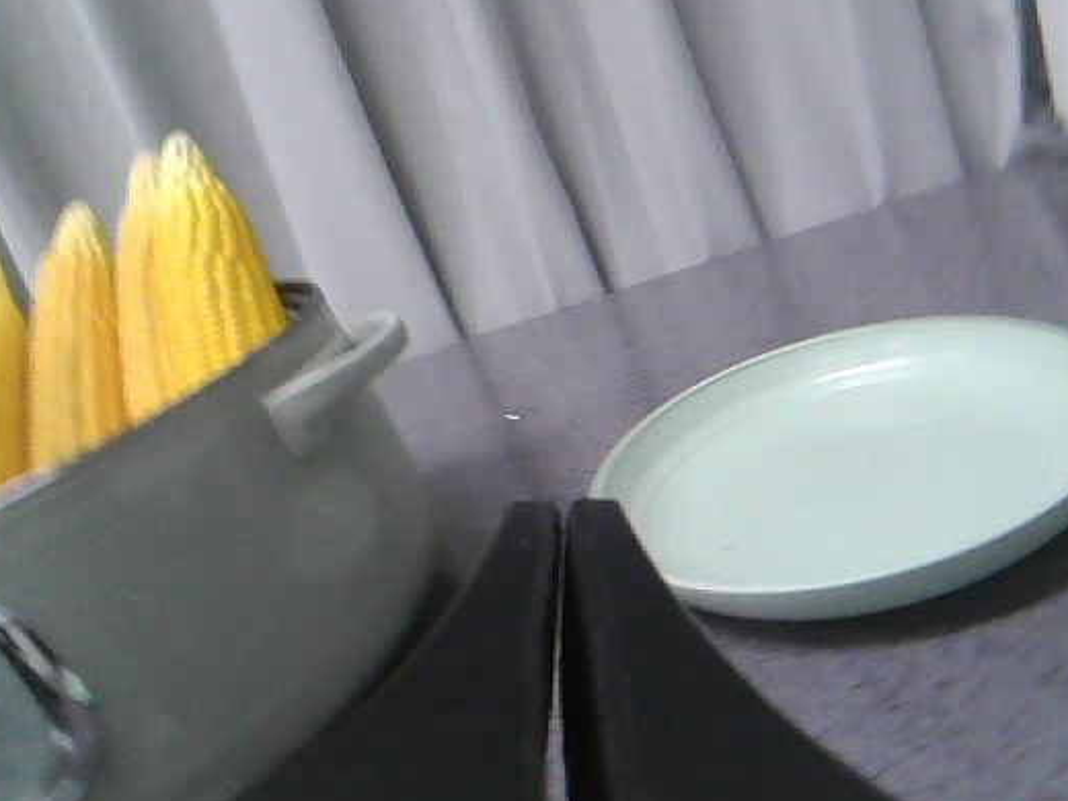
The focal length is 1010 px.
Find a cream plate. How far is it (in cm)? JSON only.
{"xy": [859, 471], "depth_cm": 39.9}
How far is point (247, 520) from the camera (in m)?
0.340
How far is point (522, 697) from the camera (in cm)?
7.6
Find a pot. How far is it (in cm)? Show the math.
Pixel: (138, 621)
Endpoints: (71, 464), (279, 759)
Span in the image = sqrt((279 - 71)^2 + (759 - 464)^2) = 361 px
Real span ≈ 12.4 cm
Distance = focal length * real span / span in the image = 1010 * 12.4 / 361 = 34.7 cm
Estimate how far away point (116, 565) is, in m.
0.314
